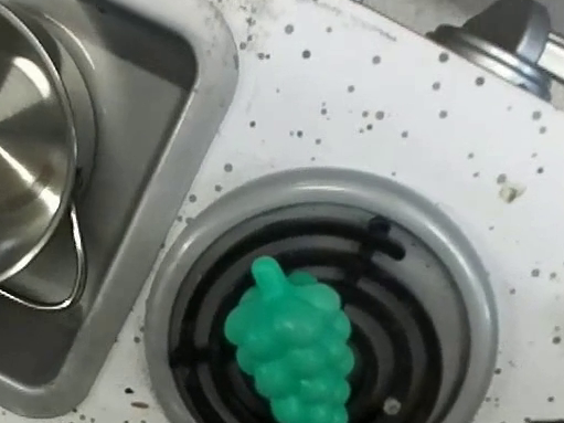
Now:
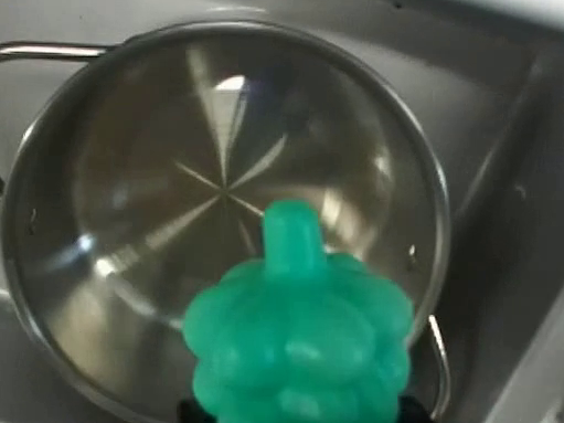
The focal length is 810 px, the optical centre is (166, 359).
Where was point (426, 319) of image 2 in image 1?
[60, 212]
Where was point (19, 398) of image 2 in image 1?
out of view
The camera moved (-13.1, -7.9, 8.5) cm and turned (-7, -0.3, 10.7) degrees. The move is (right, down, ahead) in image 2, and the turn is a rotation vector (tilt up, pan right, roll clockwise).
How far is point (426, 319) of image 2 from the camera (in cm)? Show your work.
In image 1: (60, 212)
Lens distortion: small
Corrected for the turn = (60, 212) rotated by (7, 0.3, -10.7) degrees = (26, 130)
Disparity in x = 26 - 426 = -400 px
Pixels from centre = 26 - 166 = -140 px
Depth = (focal length * move right - pixels from centre * move ahead) / disparity = (810 * (-13.1) - (-140) * 8.5) / (-400) = (-10611 - (-1190)) / (-400) = -9421 / (-400) = 23.6 cm
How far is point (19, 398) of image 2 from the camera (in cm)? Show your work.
In image 1: out of view, so can't triangulate
Estimated depth: about 27.9 cm
